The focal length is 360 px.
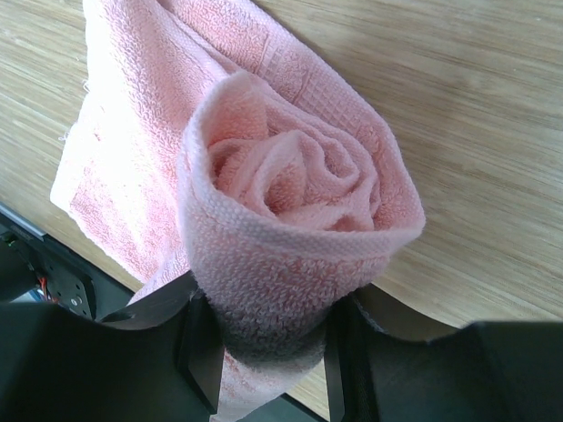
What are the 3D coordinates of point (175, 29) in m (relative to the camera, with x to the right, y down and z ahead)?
(-0.045, -0.076, 0.148)

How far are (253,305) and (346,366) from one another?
2.8 centimetres

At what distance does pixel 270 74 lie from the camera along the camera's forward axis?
0.461ft

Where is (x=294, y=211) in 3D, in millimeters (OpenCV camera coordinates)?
(4, 0, 115)

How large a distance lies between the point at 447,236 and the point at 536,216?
0.102 ft

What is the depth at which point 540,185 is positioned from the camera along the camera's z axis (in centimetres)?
11.9

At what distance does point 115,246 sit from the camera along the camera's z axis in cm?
23.5

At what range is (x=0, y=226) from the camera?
0.381 m

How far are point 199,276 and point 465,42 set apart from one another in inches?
4.25

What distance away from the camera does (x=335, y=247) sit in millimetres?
88

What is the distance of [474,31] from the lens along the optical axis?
10.8cm

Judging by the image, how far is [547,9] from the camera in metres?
0.098

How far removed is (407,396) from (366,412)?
24mm

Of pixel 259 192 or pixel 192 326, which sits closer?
pixel 192 326

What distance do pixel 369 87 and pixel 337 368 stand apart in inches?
3.83

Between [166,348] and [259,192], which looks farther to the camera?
[259,192]

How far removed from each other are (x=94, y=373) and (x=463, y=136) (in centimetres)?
12.7

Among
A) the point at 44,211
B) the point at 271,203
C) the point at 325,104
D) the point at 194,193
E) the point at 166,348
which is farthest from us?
the point at 44,211

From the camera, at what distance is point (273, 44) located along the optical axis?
137mm

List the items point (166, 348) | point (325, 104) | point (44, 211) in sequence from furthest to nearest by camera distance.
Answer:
point (44, 211) → point (325, 104) → point (166, 348)

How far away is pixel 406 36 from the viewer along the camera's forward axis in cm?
11.8

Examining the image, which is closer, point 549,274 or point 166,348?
point 166,348

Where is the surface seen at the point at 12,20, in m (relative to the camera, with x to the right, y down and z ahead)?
(-0.168, -0.119, 0.220)
